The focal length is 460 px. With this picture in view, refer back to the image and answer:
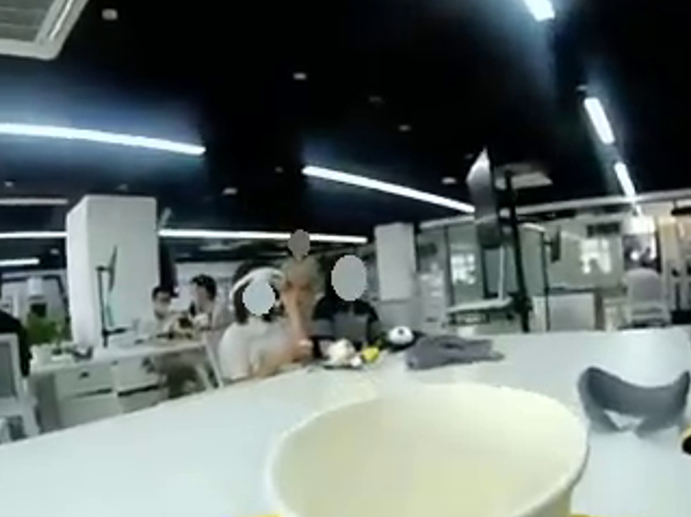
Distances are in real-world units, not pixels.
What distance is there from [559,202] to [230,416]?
212.57 inches

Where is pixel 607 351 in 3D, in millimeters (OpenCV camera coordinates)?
(719, 250, 1100)

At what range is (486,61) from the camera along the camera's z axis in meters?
3.17

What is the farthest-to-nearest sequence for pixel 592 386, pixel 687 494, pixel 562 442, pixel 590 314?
pixel 590 314 → pixel 592 386 → pixel 687 494 → pixel 562 442

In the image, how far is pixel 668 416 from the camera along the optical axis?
0.47 metres

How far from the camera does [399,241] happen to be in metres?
5.42

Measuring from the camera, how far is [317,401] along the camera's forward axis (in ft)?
3.22

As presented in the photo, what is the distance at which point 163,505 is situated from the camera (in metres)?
0.48

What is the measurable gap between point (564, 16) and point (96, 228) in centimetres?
514.4

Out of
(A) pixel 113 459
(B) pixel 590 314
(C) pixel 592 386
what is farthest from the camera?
(B) pixel 590 314

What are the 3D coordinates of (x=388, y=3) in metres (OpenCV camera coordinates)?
(0.188, -1.596, 2.539)

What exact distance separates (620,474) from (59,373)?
2644mm

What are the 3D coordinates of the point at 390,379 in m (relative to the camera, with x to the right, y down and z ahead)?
(0.113, 0.311, 1.148)

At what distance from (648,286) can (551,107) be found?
2.25 meters

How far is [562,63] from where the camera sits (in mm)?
3072

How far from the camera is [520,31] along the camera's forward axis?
274.1cm

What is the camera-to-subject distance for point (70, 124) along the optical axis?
3397mm

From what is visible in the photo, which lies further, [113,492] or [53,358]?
[53,358]

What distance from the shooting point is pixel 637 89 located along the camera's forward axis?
129.67 inches

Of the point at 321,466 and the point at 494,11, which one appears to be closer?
the point at 321,466

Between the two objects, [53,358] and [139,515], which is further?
[53,358]

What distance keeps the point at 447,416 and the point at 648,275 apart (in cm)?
521.6

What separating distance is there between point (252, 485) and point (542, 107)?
164.35 inches
